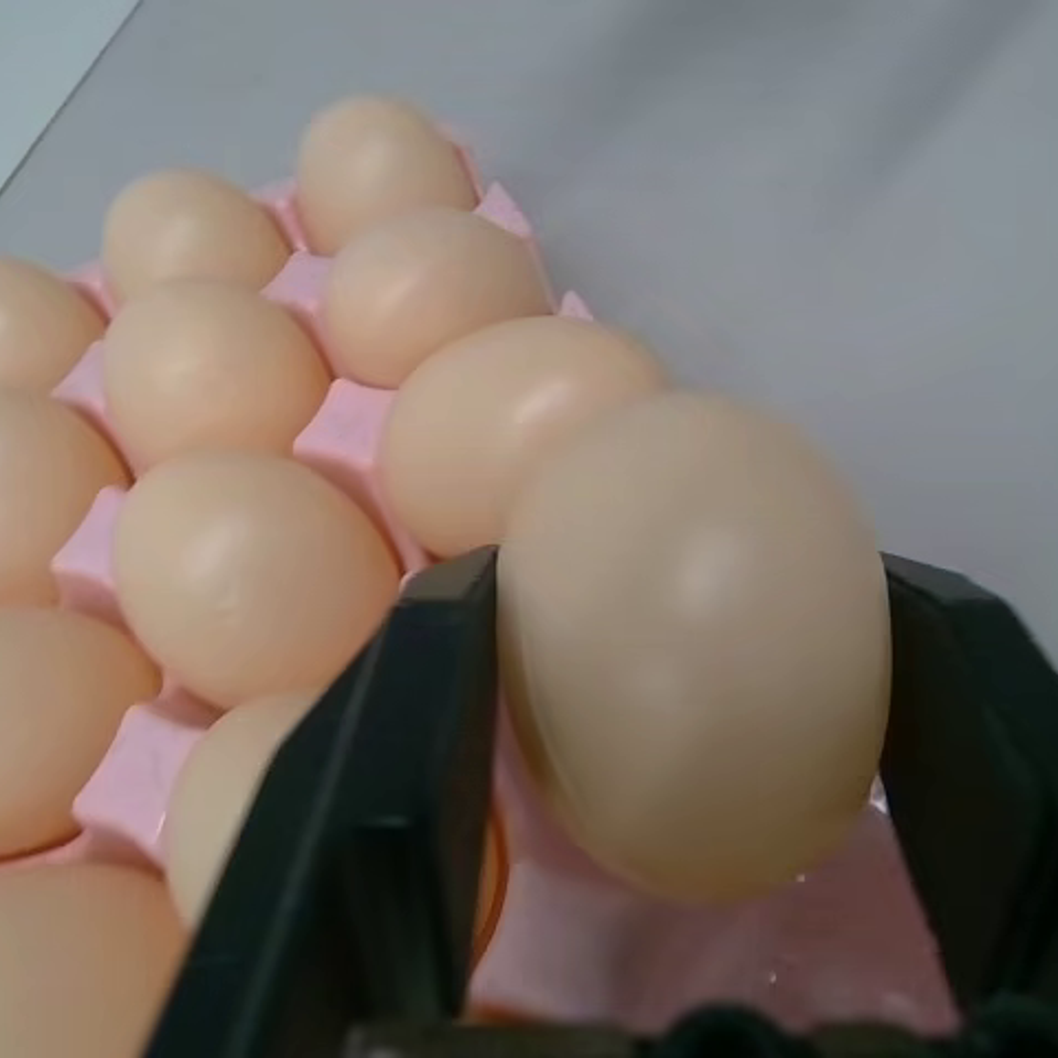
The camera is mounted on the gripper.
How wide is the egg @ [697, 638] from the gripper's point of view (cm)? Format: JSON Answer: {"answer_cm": 3.8}
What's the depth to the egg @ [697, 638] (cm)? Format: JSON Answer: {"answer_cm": 7.5}
